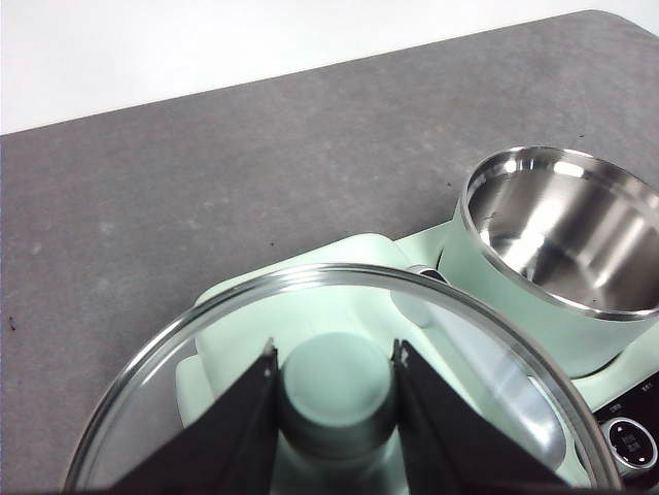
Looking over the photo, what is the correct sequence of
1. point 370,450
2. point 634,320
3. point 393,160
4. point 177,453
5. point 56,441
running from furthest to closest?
1. point 393,160
2. point 56,441
3. point 634,320
4. point 370,450
5. point 177,453

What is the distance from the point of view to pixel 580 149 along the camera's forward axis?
0.614 metres

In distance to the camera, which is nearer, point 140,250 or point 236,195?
point 140,250

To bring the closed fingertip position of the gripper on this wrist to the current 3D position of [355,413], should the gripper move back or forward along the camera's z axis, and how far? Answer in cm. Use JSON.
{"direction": "back", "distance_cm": 2.3}

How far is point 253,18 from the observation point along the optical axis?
1.941 ft

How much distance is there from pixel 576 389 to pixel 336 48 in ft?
2.098

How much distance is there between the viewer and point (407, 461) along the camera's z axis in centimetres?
10.7

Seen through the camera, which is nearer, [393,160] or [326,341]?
[326,341]

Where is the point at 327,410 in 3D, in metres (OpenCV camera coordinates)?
(-0.002, 0.035, 0.101)

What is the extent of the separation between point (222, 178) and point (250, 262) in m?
0.126

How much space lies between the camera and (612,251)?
0.374 meters

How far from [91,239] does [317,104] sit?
0.334m

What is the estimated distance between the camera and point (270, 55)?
642mm

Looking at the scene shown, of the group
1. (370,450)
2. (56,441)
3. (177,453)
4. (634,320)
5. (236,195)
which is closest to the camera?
(177,453)

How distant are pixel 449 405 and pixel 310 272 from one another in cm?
10.6

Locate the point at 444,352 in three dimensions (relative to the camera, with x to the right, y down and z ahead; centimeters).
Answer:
(4.0, 3.9, 17.6)

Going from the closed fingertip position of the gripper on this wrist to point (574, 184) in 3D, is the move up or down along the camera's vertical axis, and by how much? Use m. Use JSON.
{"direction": "up", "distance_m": 0.081}

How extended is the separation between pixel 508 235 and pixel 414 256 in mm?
81

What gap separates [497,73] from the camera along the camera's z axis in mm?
720

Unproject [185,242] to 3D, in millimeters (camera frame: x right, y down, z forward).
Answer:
(-150, -5, 465)

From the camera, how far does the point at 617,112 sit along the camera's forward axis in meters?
0.675

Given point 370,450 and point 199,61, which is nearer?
point 370,450

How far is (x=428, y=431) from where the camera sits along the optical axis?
8.5 cm

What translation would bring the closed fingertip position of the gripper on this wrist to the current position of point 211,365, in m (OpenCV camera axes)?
(-0.046, 0.012, 0.045)

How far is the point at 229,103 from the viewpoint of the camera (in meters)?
0.622

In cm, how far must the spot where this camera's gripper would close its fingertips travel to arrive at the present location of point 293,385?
2.1

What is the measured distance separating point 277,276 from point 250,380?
0.085m
